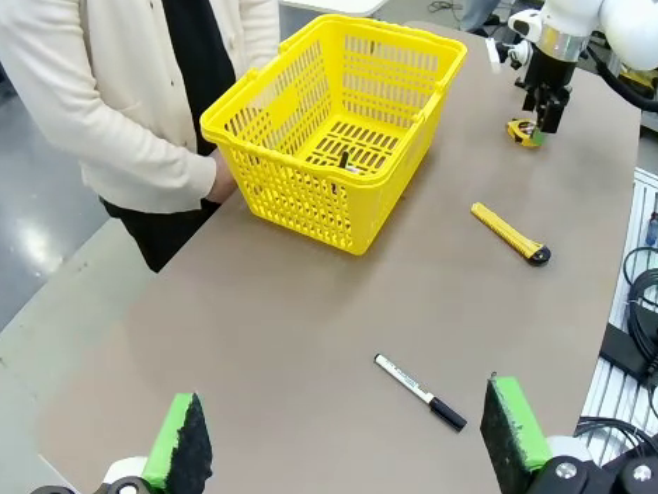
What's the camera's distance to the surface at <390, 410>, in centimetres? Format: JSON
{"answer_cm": 57.5}
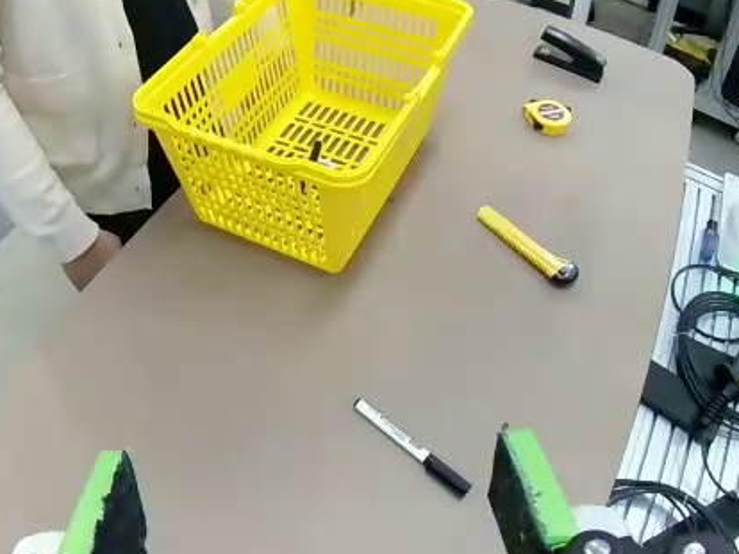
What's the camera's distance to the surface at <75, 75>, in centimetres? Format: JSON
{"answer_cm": 64.6}
